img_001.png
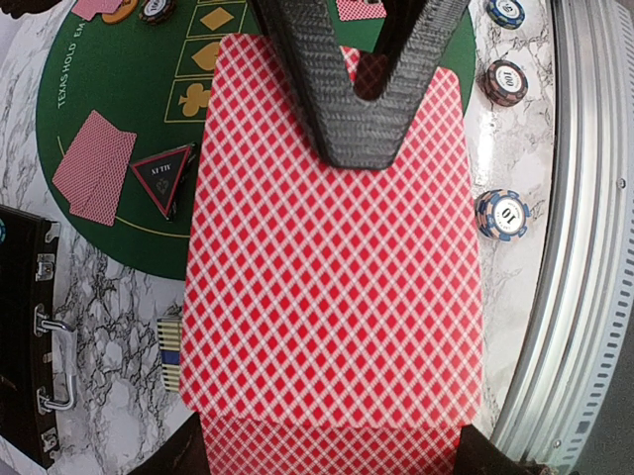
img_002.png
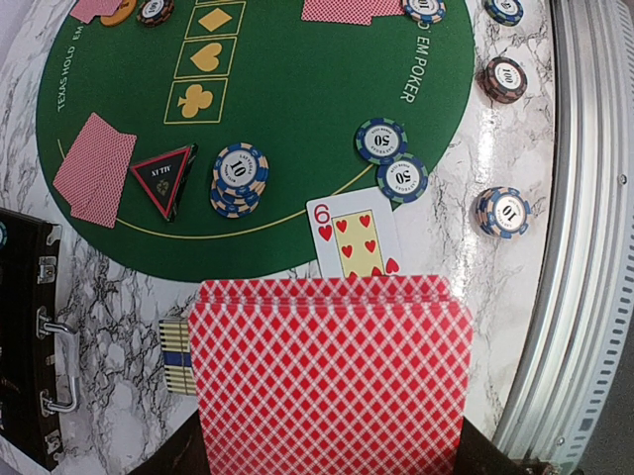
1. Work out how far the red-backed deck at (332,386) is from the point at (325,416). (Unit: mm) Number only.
8
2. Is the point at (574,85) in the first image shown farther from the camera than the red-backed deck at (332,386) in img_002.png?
yes
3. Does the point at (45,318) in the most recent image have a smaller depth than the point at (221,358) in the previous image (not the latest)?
no
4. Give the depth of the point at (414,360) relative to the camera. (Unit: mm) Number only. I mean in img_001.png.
60
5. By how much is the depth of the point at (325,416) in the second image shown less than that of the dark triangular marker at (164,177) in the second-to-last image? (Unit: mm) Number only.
183
